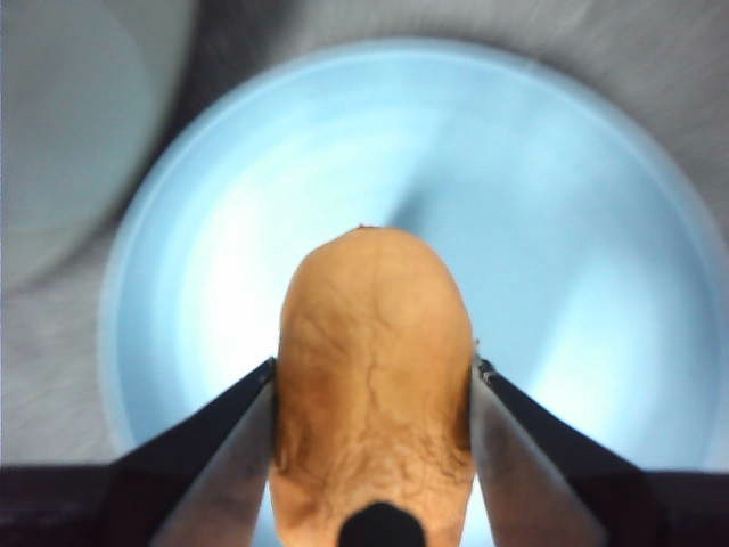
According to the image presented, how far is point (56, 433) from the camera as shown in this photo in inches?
9.00

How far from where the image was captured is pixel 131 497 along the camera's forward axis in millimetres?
63

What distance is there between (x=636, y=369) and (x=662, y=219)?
0.175 ft

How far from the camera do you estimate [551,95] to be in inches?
6.14

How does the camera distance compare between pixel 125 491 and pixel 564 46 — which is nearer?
pixel 125 491

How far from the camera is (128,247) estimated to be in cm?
17.7

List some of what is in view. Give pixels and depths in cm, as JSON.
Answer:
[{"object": "plate", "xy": [592, 228], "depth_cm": 17.4}, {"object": "potato", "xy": [371, 386], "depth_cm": 10.5}, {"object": "steamer", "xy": [68, 127], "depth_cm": 15.6}]

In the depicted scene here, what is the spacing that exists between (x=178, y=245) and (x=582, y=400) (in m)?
0.155

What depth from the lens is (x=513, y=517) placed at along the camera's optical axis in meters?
0.099

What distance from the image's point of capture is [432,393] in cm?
11.0

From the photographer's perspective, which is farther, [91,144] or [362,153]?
[362,153]

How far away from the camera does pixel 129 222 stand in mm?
178

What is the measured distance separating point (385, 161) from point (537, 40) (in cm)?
6.7

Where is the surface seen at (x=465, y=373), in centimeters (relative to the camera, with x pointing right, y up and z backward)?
(2.1, -2.3, -11.9)

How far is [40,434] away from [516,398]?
222mm

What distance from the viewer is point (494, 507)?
0.356 feet

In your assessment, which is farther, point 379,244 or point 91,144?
point 91,144

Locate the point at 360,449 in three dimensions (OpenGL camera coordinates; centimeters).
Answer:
(-0.3, -3.5, -10.2)
